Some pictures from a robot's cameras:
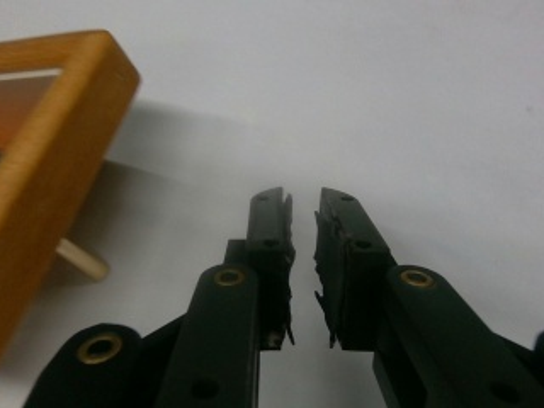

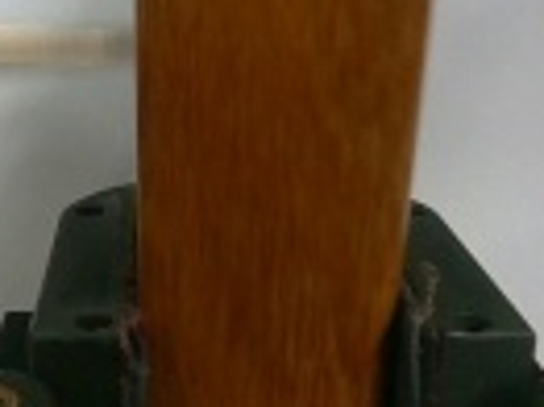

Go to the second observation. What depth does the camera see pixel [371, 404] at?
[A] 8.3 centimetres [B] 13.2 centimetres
A

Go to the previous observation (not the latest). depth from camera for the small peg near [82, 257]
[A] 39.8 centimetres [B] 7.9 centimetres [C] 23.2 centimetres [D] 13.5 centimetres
D

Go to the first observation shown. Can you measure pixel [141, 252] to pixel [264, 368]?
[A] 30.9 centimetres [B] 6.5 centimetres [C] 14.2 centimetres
B

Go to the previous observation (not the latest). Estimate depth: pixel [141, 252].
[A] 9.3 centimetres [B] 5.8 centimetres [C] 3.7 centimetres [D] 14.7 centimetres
D

